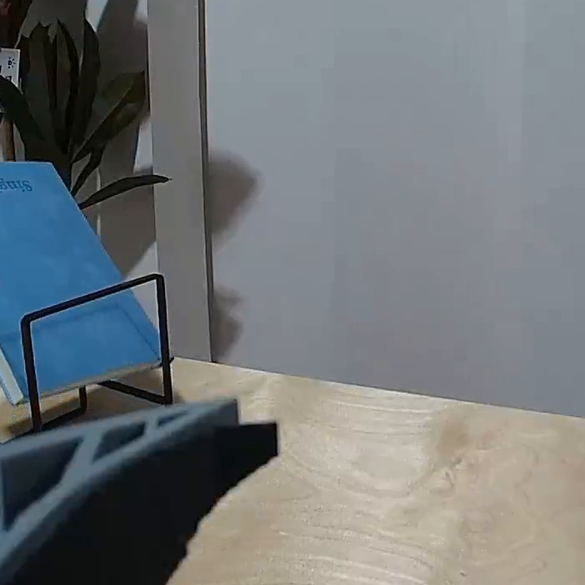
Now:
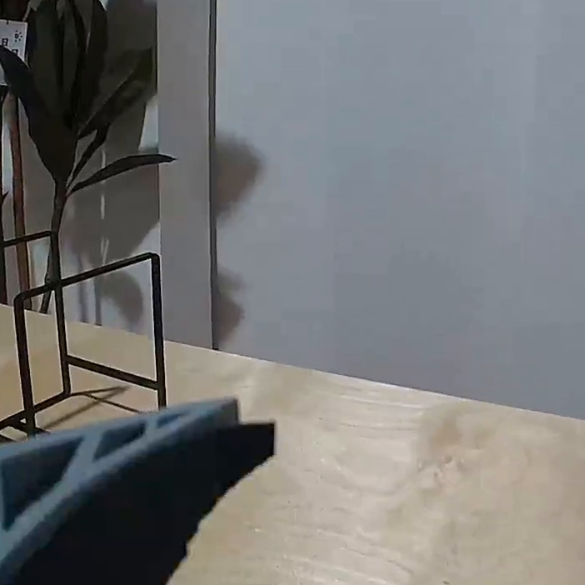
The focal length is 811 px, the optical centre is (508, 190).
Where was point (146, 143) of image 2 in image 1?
[140, 164]
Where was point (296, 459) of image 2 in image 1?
[312, 465]
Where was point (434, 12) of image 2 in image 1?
[421, 26]
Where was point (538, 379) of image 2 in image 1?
[536, 384]
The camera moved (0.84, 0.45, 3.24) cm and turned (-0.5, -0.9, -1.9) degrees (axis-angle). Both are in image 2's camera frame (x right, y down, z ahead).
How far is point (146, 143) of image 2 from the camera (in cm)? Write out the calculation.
In image 1: (140, 164)
Lens distortion: too large to triangulate
Estimated depth ≈ 168.6 cm
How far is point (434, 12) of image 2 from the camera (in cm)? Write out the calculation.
In image 1: (421, 26)
Lens distortion: small
Corrected for the turn = (421, 26) rotated by (0.5, 0.9, 1.9) degrees = (439, 16)
Disparity in x = 439 − 434 = 5 px, too small to triangulate
Estimated depth ≈ 166.5 cm
